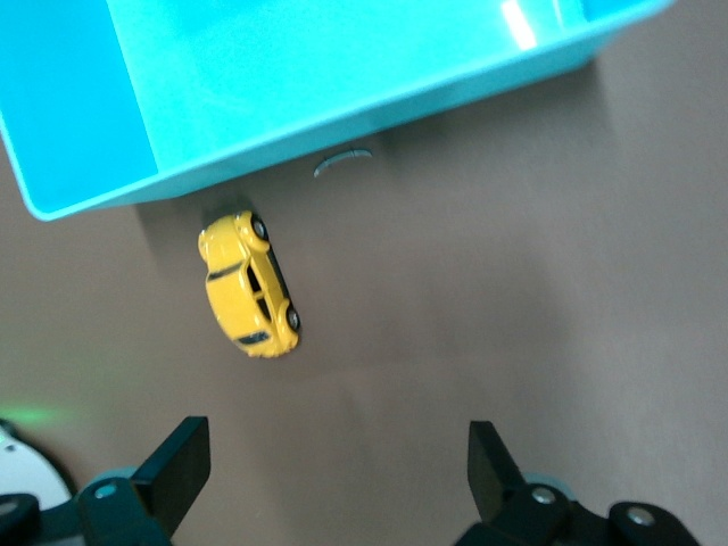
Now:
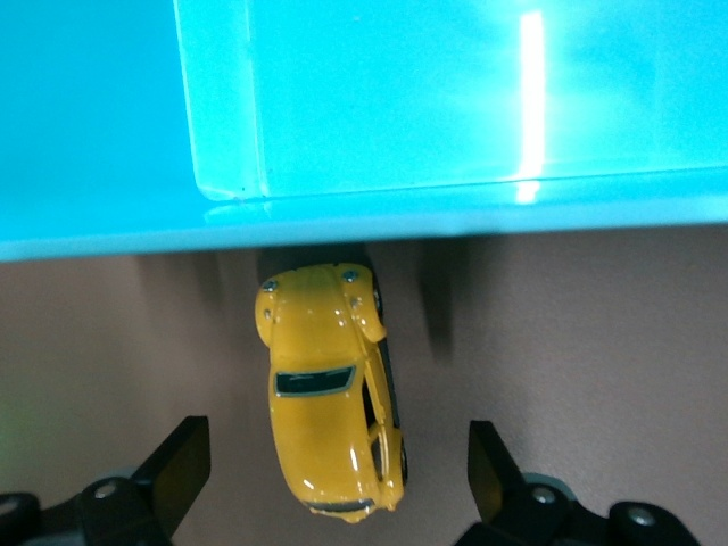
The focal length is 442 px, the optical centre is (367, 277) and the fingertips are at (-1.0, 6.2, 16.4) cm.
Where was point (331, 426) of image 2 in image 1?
[231, 291]
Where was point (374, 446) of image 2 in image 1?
[261, 301]
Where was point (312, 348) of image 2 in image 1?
[223, 257]
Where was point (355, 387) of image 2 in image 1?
[241, 270]
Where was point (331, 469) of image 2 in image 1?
[237, 314]
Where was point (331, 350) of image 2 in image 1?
[232, 256]
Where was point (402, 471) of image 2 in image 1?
[288, 321]
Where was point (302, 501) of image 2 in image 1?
[231, 338]
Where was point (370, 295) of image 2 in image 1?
[249, 224]
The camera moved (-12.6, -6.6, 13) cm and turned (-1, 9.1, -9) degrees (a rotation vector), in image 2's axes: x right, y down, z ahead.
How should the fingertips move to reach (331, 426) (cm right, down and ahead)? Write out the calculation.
In image 1: (231, 291)
Lens distortion: small
Corrected for the turn = (231, 291) rotated by (1, -9.1, 9) degrees = (150, 255)
Parallax in x = 150 - 331 = -181 px
Pixels from centre = 150 - 367 = -217 px
Depth = (focal length * move right - pixels from centre * move ahead) / parallax = (442 * (-12.6) - (-217) * 13) / (-181) = (-5569.2 - (-2821)) / (-181) = -2748.2 / (-181) = 15.2 cm
Right of the camera = (x - centre x) * depth / focal length = (331 - 367) * 15.2 / 442 = -1.2 cm
Down from the camera = (y - centre y) * depth / focal length = (426 - 277) * 15.2 / 442 = 5.1 cm
Offset = (right, down, depth) - fingertips = (-1.2, 5.1, 15.2) - (-1.0, 6.2, 16.4) = (-0.2, -1.1, -1.2) cm
Is that point where the fingertips would close? maybe
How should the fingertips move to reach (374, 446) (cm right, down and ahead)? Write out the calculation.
In image 1: (261, 301)
Lens distortion: small
Corrected for the turn = (261, 301) rotated by (1, -9.1, 9) degrees = (181, 271)
Parallax in x = 181 - 374 = -193 px
Pixels from centre = 181 - 367 = -186 px
Depth = (focal length * move right - pixels from centre * move ahead) / parallax = (442 * (-12.6) - (-186) * 13) / (-193) = (-5569.2 - (-2418)) / (-193) = -3151.2 / (-193) = 16.3 cm
Right of the camera = (x - centre x) * depth / focal length = (374 - 367) * 16.3 / 442 = 0.3 cm
Down from the camera = (y - centre y) * depth / focal length = (446 - 277) * 16.3 / 442 = 6.2 cm
Offset = (right, down, depth) - fingertips = (0.3, 6.2, 16.3) - (-1.0, 6.2, 16.4) = (1.3, 0.0, -0.1) cm
Is that point where the fingertips would close? yes
